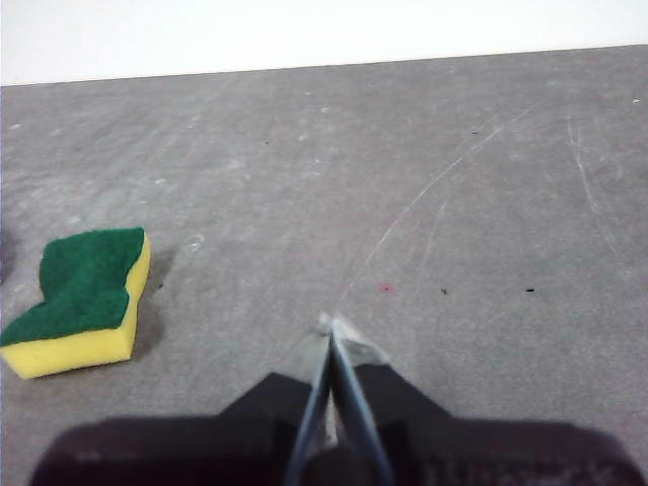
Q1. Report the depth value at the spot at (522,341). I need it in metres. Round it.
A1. The distance between the lens and the spot at (522,341) is 0.26 m.

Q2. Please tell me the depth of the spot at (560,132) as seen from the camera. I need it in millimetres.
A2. In camera coordinates, the spot at (560,132) has a depth of 471 mm.

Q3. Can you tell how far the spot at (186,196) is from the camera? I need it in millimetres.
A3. From the viewpoint of this photo, the spot at (186,196) is 429 mm away.

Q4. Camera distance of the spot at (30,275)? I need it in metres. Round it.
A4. In camera coordinates, the spot at (30,275) has a depth of 0.35 m.

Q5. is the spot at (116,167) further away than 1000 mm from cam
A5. No

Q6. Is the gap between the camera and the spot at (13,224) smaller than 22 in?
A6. Yes

